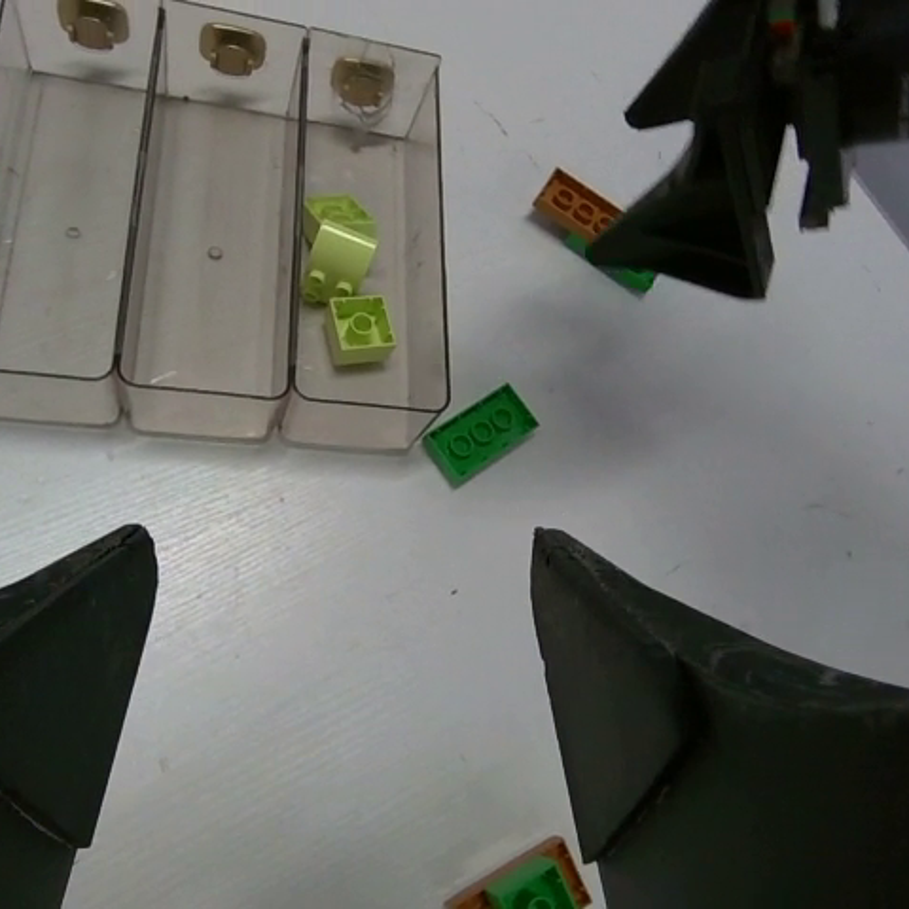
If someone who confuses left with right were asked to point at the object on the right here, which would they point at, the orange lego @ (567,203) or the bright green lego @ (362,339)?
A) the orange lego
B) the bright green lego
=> B
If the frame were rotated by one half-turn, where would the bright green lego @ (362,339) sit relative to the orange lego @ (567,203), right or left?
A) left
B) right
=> B
